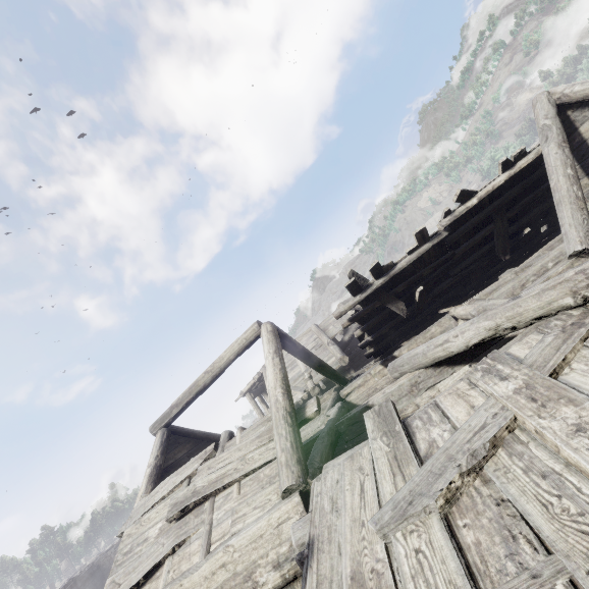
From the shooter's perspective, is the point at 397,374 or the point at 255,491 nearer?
the point at 255,491

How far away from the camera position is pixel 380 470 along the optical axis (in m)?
3.66

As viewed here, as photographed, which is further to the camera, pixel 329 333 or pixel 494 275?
pixel 329 333

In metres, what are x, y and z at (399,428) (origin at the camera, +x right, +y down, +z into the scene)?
(1.31, 1.67, 4.09)

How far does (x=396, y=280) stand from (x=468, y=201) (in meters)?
2.88

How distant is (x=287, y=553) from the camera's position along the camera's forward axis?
14.5ft

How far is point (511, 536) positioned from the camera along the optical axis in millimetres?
2236

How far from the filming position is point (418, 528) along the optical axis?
270 centimetres

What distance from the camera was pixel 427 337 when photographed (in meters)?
10.3

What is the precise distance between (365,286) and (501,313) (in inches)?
207

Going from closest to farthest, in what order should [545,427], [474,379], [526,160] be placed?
[545,427] → [474,379] → [526,160]

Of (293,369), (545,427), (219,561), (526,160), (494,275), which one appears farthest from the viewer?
(293,369)

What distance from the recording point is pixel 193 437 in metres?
10.9

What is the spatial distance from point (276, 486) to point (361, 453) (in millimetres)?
1646

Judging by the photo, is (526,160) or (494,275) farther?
(494,275)

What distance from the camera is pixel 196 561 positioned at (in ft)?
16.7

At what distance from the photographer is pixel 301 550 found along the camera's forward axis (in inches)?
154

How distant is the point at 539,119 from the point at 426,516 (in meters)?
9.17

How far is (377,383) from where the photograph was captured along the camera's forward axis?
10566 mm

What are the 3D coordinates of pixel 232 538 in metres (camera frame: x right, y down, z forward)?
(-0.91, 3.60, 4.79)

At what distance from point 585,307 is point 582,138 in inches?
276

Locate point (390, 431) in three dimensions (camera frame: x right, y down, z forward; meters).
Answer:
(1.22, 1.74, 4.17)

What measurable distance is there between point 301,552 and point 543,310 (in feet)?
13.3
